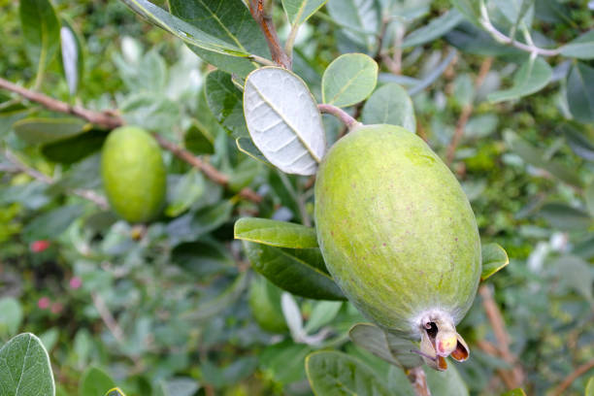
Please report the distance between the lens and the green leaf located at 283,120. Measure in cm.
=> Close to 19.0 centimetres.
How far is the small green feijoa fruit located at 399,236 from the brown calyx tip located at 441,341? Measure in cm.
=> Roughly 2.8 centimetres.
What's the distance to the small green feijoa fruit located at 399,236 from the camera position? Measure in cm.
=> I'd say 16.5 centimetres.
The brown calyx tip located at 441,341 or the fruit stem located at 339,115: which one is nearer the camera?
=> Closer: the brown calyx tip
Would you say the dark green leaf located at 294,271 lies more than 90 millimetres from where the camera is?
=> yes
